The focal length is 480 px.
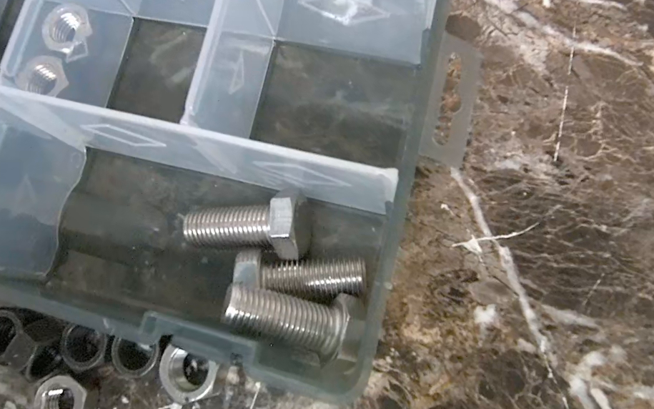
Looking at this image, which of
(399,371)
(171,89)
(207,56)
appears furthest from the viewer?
(171,89)

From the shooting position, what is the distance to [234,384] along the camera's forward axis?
19.7 centimetres

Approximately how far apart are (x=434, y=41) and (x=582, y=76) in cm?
8.2

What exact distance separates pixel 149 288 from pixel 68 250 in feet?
0.138

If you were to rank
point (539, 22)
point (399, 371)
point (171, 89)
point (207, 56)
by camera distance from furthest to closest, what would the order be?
point (171, 89), point (539, 22), point (399, 371), point (207, 56)

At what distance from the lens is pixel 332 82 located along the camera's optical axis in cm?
21.9

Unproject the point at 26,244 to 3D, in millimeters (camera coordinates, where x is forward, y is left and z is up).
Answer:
(200, 122, -16)

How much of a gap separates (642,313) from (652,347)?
0.012 meters

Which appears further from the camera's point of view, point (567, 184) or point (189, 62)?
point (189, 62)

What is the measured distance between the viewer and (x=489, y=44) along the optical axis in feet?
0.699

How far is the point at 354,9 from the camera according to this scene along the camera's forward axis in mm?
187

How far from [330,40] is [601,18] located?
11.8 cm

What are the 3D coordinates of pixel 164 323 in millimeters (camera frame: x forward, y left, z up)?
(156, 52, -36)

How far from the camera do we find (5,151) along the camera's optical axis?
18.2 centimetres

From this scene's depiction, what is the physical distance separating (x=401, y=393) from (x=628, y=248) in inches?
4.08

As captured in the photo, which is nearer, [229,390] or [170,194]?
[229,390]

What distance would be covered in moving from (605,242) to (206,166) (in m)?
0.163

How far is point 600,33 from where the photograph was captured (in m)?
0.206

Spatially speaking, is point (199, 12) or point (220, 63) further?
point (199, 12)

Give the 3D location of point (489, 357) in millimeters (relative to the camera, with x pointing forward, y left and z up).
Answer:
(183, -63, -56)

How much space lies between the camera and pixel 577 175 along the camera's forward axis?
19.4 centimetres

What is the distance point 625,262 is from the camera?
0.603 feet

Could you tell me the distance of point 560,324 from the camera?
0.597ft
